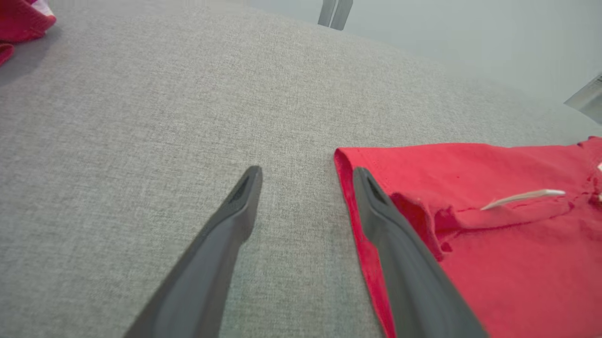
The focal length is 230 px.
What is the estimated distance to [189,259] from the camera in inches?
2.51

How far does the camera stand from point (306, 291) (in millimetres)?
119

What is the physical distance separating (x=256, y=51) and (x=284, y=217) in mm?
179

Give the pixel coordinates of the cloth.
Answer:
(23,21)

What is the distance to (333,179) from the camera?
0.16m

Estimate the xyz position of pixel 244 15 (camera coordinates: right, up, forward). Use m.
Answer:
(-0.071, 0.186, 0.288)

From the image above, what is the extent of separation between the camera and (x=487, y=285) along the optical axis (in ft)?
0.45

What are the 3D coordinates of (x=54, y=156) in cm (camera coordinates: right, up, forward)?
(-14.3, 0.3, 12.6)

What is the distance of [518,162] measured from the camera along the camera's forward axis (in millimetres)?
199

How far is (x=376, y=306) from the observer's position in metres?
0.12

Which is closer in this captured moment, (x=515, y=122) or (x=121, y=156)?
(x=121, y=156)

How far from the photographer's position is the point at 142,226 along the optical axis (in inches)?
4.63

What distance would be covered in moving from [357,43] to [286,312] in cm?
33.0

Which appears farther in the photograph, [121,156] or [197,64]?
[197,64]

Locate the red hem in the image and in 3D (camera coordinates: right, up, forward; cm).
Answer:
[470,262], at (10.9, -6.5, 14.3)

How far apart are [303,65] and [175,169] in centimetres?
16.4

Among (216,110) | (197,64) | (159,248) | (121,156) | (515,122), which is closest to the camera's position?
(159,248)

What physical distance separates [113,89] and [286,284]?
18.0cm

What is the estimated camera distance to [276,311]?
0.11m
